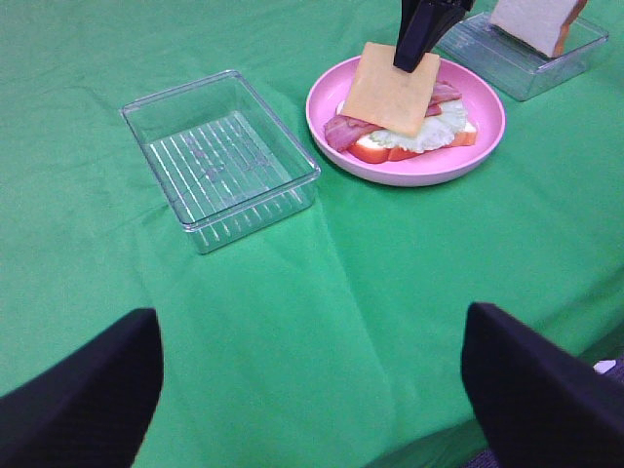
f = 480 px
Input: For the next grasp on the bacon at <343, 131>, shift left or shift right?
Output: right
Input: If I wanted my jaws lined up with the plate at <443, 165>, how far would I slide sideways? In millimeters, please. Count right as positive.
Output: 143
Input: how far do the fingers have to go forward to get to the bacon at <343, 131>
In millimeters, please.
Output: 404
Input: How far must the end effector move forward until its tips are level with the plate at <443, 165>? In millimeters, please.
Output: 380
